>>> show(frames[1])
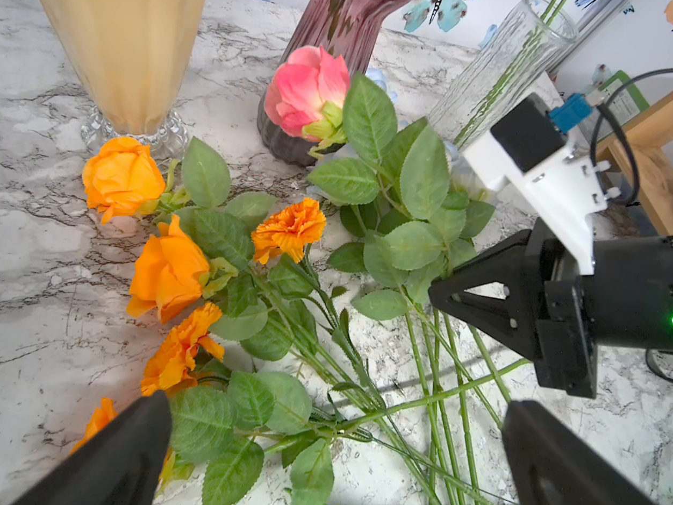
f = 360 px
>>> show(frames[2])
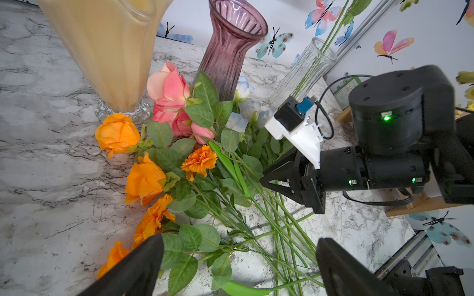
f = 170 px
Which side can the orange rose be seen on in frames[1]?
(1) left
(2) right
(1)
